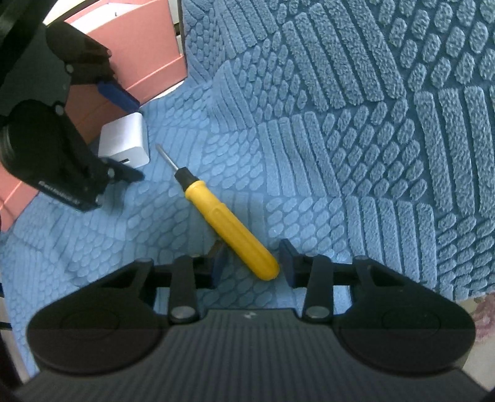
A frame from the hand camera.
the yellow screwdriver at pixel (229, 223) camera depth: 0.162 m
the yellow screwdriver at pixel (229, 223) width across: 0.019 m
the block at pixel (125, 141)–the tray at pixel (145, 46) distance: 0.114 m
